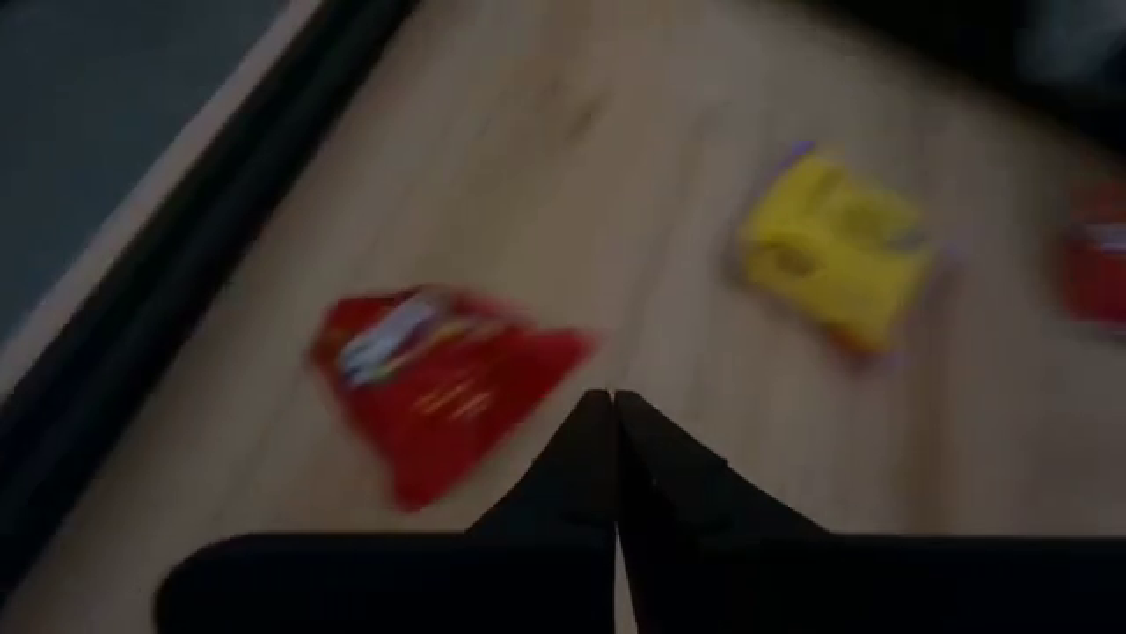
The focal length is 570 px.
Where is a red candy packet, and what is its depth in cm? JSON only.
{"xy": [440, 381], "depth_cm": 17.0}
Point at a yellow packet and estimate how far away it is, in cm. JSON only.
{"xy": [836, 265], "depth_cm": 22.0}
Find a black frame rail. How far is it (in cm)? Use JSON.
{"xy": [194, 265], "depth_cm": 17.4}
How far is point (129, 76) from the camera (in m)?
1.052
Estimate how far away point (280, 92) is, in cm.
19.7
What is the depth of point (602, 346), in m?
0.198
